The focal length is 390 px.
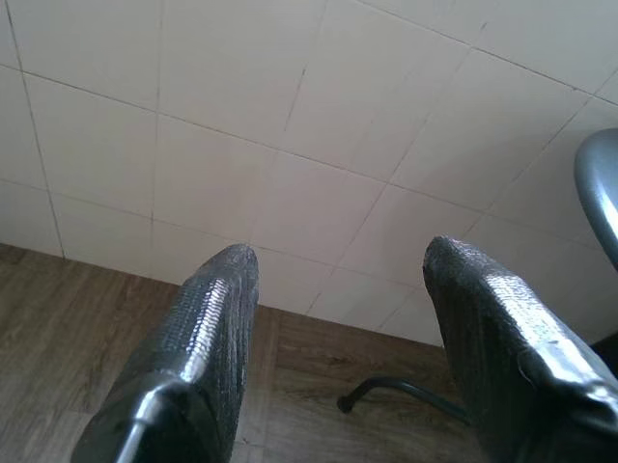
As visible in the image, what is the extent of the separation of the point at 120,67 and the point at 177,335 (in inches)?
22.74

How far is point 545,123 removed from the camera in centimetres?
55.4

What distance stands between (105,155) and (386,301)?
634 millimetres

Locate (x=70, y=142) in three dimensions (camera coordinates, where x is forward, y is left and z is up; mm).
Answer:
(629, 385, 137)

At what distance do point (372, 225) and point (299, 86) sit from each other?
0.963ft

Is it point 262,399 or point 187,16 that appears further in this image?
point 262,399

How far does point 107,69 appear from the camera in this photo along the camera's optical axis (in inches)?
21.14

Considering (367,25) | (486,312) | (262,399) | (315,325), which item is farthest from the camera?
(315,325)

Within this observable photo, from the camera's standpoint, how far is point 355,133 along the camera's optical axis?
1.909 feet

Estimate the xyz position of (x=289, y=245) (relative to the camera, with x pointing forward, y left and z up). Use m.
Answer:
(0.773, 0.039, -0.036)

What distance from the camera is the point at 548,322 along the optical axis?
6.1 centimetres

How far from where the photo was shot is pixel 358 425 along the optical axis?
0.82m

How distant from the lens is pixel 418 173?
2.059 feet

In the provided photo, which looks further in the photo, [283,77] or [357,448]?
[357,448]

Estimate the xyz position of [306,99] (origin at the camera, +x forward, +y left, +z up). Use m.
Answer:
(0.547, 0.004, 0.178)

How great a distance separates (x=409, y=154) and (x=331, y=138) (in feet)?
0.41

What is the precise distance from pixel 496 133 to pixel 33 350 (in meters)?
0.87

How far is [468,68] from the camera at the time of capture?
1.660 ft

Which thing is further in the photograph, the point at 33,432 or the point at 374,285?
the point at 374,285

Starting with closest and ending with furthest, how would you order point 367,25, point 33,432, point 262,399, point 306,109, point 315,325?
point 367,25 → point 306,109 → point 33,432 → point 262,399 → point 315,325

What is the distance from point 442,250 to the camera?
93 millimetres

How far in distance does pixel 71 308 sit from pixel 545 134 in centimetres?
90.4

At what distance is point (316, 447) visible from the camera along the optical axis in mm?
770
